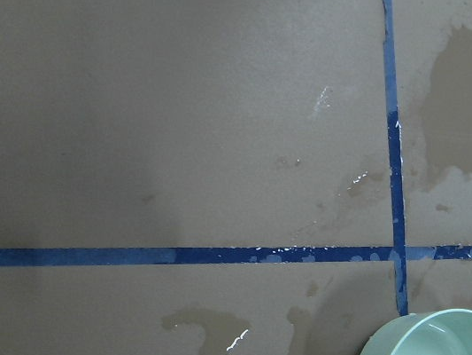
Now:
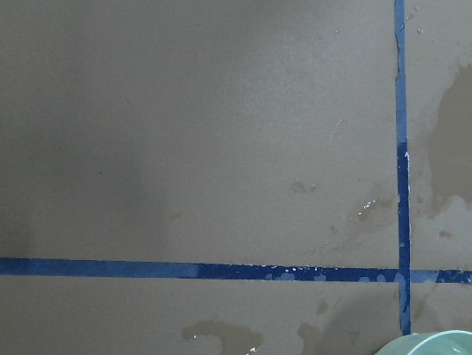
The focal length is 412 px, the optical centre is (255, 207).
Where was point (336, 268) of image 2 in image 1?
[325, 248]
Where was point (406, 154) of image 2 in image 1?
[398, 124]
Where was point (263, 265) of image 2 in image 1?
[247, 247]
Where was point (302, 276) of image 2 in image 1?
[289, 257]
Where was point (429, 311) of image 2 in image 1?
[428, 289]
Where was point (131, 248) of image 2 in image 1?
[101, 233]
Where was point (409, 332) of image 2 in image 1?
[406, 312]
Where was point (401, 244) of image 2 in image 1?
[395, 220]
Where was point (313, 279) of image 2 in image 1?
[301, 260]
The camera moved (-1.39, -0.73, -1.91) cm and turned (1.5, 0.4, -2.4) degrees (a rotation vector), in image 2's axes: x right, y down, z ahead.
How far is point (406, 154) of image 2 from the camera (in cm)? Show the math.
Match in image 1: (398, 124)
Lens distortion: small
Without the rotation = (398, 124) rotated by (-1.5, -0.4, 2.4) degrees = (397, 141)
Shift in y = 141 - 154 = -13 px
Pixels from centre = 141 - 207 = -66 px
Depth = (focal length * move down - pixels from centre * move ahead) / shift = (412 * (-0.73) - (-66) * (-1.91)) / (-13) = (-300.76 - 126.06) / (-13) = -426.82 / (-13) = 32.8 cm
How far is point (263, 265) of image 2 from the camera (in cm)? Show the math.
Match in image 1: (247, 247)
Lens distortion: small
Without the rotation = (247, 247) rotated by (-1.5, -0.4, 2.4) degrees = (242, 257)
Shift in x = 242 - 263 = -21 px
Pixels from centre = 242 - 255 = -13 px
Depth = (focal length * move right - pixels from centre * move ahead) / shift = (412 * (-1.39) - (-13) * (-1.91)) / (-21) = (-572.68 - 24.83) / (-21) = -597.51 / (-21) = 28.5 cm
